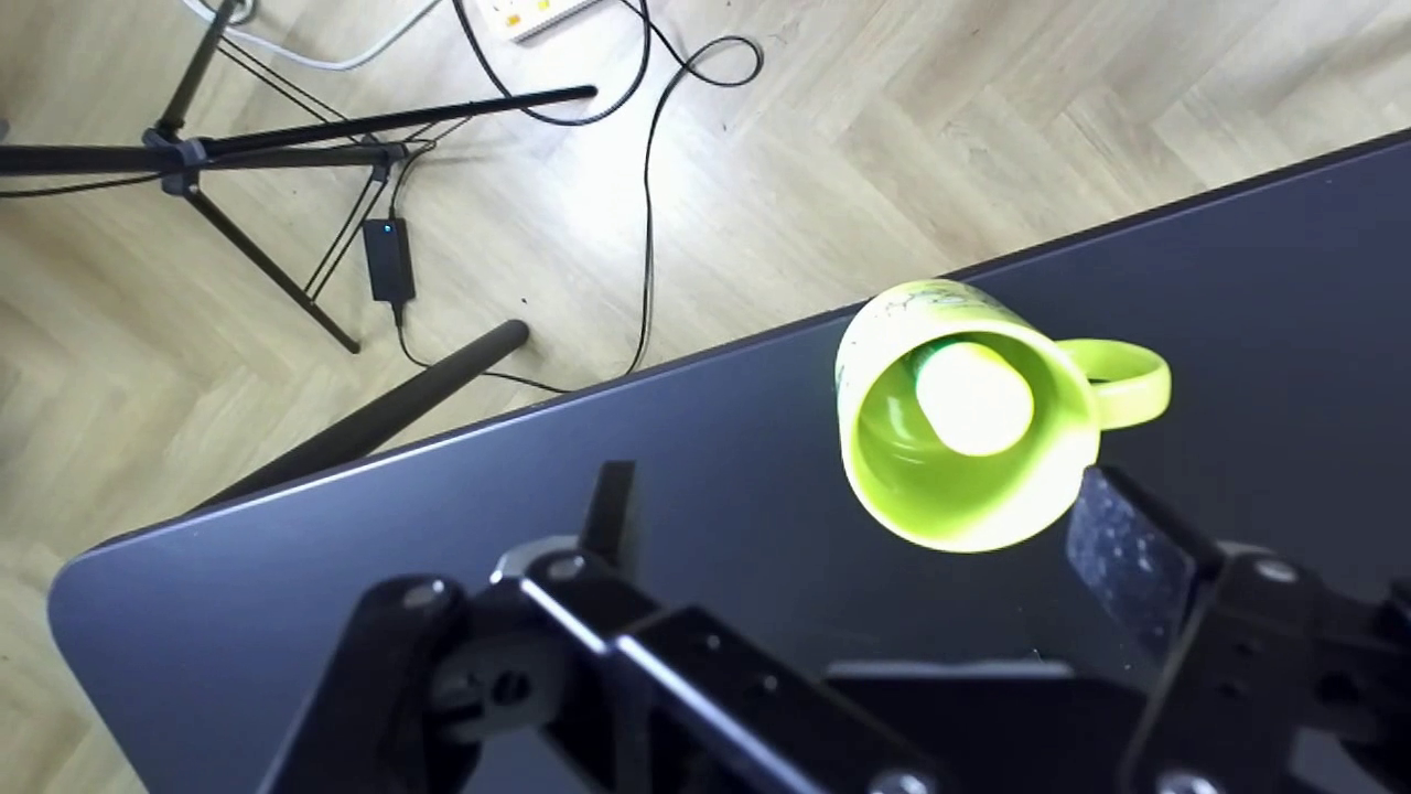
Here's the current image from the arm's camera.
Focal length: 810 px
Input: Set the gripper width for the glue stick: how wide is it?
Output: 0.031 meters
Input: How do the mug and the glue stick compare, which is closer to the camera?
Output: the glue stick
